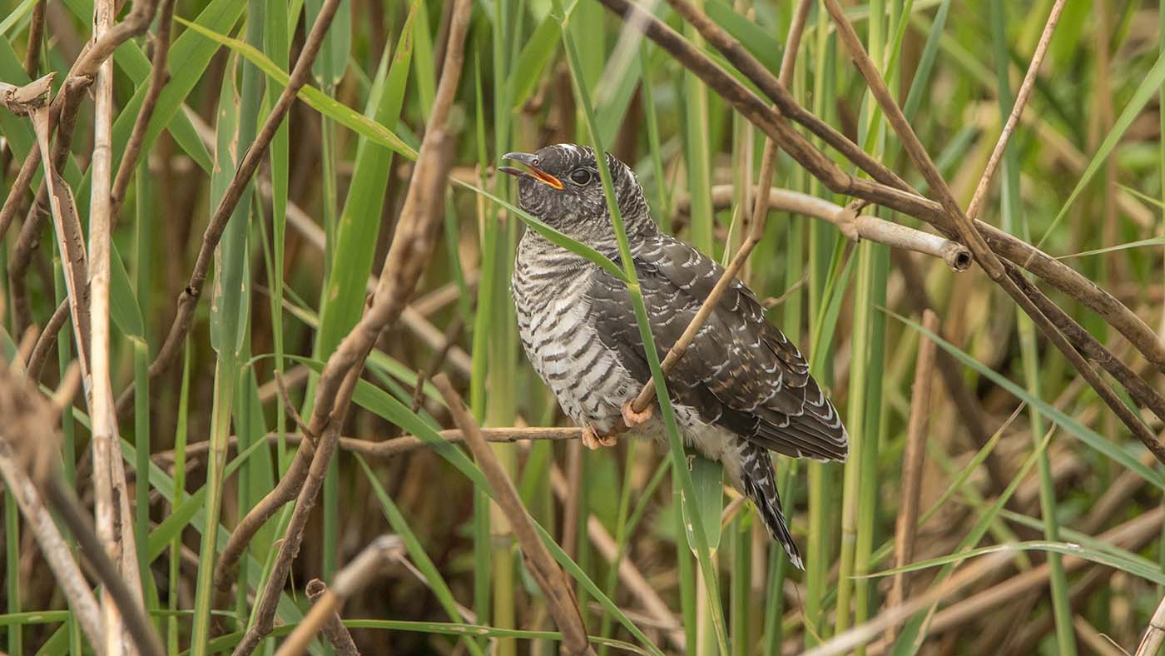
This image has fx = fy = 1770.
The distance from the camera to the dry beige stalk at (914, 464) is 0.925 m.
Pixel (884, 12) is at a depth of 0.811 m.
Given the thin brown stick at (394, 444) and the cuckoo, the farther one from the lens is the cuckoo.
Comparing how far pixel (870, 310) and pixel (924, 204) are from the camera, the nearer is pixel (924, 204).
